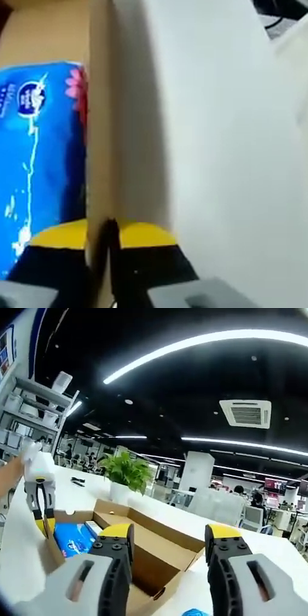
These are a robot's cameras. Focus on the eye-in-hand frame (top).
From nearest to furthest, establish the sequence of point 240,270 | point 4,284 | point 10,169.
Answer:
point 4,284, point 10,169, point 240,270

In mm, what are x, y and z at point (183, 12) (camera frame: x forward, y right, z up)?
(229, 35, 139)

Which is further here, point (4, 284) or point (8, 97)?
point (8, 97)

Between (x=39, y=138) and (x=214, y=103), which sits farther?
(x=214, y=103)

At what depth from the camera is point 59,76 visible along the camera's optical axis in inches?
5.11

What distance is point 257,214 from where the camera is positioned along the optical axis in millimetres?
166

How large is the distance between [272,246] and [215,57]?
0.160m

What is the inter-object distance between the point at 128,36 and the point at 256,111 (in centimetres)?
13.3

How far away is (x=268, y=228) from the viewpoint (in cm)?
16.2

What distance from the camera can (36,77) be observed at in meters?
0.129

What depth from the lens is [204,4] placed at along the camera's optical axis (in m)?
0.233

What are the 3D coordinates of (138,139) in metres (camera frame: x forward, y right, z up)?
(0.186, -0.011, 0.011)

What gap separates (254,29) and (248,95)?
0.082 metres

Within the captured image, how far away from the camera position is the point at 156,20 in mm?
226

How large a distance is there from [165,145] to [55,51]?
0.136 meters

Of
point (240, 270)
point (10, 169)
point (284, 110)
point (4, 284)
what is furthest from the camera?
point (284, 110)

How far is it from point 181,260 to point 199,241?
8.5cm

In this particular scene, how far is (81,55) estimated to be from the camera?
208 mm

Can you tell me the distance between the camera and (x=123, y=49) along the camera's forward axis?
215 mm

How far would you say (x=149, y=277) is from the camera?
74 millimetres

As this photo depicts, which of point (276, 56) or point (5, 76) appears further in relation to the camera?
point (276, 56)

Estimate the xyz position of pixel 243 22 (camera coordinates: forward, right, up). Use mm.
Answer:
(224, 98, 126)

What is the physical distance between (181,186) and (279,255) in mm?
91
